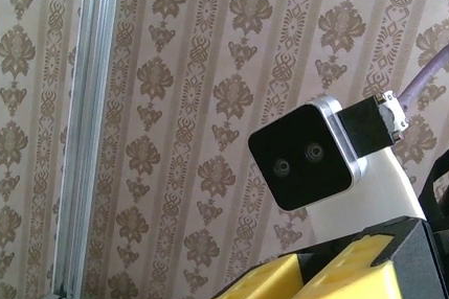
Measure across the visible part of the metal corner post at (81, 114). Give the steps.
Actual size ≈ 5.5 cm
Opposite edges: (69, 113), (101, 117)
Size in pixels = sqrt((101 - 69)^2 + (117 - 113)^2) = 32 px
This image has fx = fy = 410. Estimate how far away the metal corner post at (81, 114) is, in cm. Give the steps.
Depth = focal length * actual size / size in pixels = 410 * 5.5 / 32 = 70.5 cm
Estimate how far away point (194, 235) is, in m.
0.727
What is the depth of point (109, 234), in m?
0.779
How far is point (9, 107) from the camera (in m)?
0.586
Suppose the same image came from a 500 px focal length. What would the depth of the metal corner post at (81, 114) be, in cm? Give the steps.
Depth = focal length * actual size / size in pixels = 500 * 5.5 / 32 = 85.9 cm
